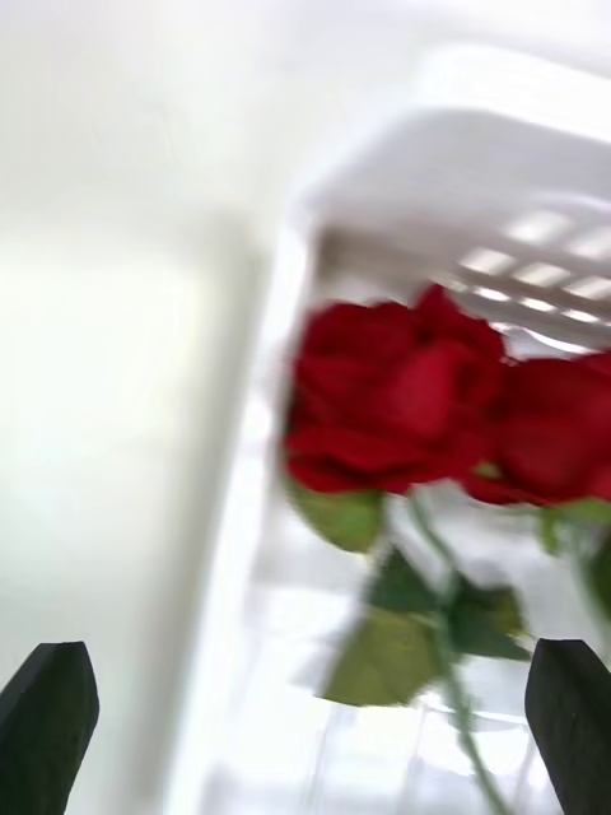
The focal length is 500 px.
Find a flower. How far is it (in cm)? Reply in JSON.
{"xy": [391, 397], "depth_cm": 16.5}
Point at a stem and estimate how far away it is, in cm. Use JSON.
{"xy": [448, 660], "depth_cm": 23.2}
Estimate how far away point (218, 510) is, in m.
0.242
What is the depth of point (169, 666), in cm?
24.5
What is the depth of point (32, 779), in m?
0.077
